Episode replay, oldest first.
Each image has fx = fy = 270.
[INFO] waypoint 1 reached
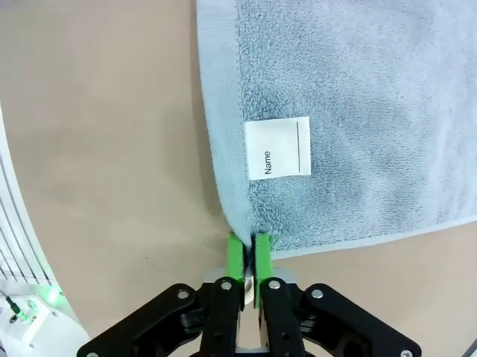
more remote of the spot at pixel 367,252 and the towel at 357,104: The spot at pixel 367,252
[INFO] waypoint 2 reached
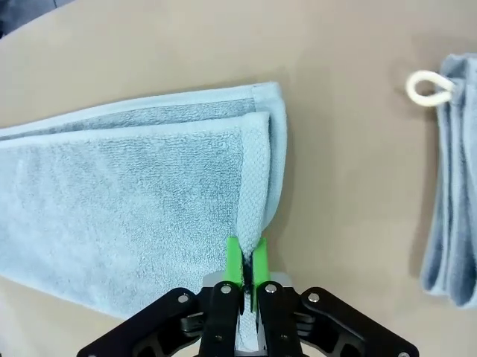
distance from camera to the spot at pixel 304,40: 14.2 cm
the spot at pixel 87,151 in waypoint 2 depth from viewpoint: 16.4 cm
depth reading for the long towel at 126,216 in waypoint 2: 16.8 cm
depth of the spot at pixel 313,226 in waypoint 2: 17.0 cm
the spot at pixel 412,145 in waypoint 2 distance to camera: 14.7 cm
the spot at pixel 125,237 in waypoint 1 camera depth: 15.2 cm
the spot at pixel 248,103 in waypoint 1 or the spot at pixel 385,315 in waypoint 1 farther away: The spot at pixel 385,315 in waypoint 1
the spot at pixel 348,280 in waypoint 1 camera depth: 17.8 cm
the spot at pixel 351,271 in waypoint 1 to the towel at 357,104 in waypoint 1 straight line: 11.6 cm
